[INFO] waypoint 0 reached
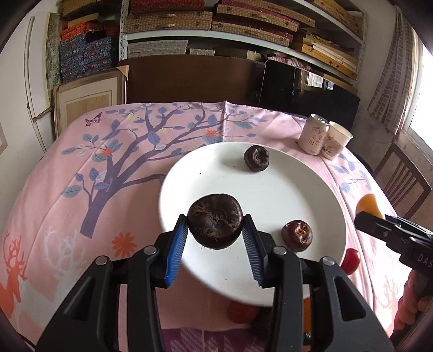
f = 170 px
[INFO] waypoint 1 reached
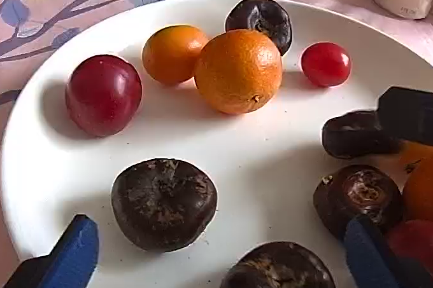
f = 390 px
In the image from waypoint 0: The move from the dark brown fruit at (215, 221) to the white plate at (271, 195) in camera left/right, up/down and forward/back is 3.4 inches to the right, 0.1 inches up and 5.2 inches forward.
